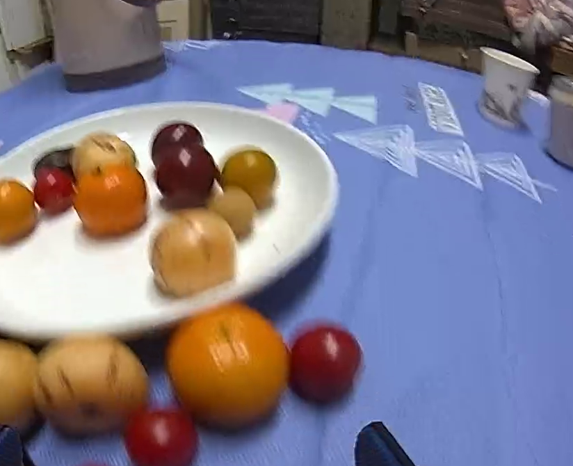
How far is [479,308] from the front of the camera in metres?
0.23

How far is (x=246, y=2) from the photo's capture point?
135.8 centimetres

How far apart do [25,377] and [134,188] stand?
5.26 inches

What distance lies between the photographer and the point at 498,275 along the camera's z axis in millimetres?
250

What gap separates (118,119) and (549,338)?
0.36 m

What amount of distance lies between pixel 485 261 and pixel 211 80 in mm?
409

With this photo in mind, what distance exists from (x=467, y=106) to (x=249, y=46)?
361mm

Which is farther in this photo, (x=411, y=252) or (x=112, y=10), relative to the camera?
(x=112, y=10)

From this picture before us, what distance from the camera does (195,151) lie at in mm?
259

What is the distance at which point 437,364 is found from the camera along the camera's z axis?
0.634 ft

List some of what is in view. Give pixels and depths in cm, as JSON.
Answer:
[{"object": "tablecloth", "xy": [437, 108], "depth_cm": 49.1}, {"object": "plate", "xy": [69, 299], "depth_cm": 20.4}]

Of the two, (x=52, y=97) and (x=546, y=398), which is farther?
(x=52, y=97)

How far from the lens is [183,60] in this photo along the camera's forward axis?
2.028 feet

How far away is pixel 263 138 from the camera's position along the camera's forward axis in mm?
323

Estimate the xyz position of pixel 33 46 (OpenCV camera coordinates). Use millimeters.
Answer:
(-937, -801, 1381)

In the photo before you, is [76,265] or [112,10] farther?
[112,10]

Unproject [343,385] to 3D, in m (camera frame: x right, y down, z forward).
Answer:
(0.025, 0.060, 0.164)

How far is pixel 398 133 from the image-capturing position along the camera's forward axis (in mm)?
413
